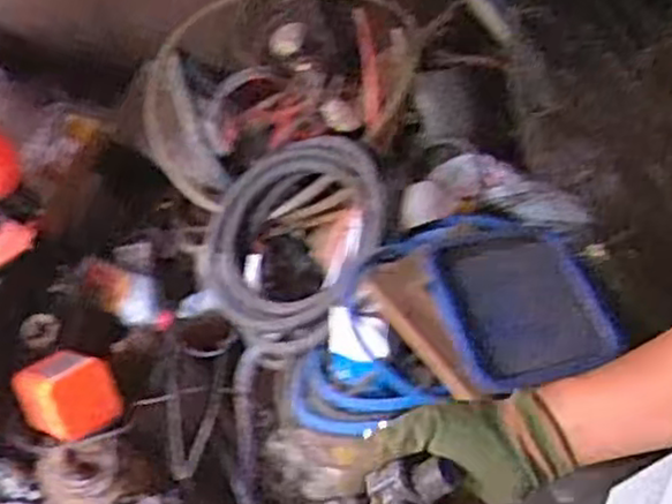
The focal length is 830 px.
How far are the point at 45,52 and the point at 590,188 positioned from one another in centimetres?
120.6

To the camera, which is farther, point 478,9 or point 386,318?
point 478,9

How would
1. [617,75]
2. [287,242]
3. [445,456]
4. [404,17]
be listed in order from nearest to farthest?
[445,456] < [617,75] < [287,242] < [404,17]

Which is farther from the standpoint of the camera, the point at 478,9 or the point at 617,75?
the point at 478,9

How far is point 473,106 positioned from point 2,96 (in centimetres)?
89.1

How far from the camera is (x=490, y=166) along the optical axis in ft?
4.49

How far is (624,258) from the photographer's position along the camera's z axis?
3.665 feet

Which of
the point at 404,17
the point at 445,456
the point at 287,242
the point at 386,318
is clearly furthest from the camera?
the point at 404,17

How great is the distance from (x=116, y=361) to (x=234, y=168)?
384 millimetres

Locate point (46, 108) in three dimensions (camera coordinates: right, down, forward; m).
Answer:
(-0.581, -0.287, 1.645)

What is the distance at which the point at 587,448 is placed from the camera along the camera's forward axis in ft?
1.91

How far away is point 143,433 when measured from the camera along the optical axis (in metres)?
1.39

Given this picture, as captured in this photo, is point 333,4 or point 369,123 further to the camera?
point 333,4

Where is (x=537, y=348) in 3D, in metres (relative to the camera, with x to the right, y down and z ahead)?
(0.253, 0.122, 1.067)

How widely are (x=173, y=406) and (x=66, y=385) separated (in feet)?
0.60

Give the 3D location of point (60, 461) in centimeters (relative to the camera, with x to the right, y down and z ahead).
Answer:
(-44.3, 33.8, 132.5)

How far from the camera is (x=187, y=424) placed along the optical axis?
141.6 cm

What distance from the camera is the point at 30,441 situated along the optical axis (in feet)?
4.59

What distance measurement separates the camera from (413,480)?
0.61m

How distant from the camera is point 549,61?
51.87 inches

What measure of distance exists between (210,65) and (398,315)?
3.155 feet

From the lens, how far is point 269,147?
142.4 cm

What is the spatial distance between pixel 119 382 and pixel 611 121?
3.018 feet
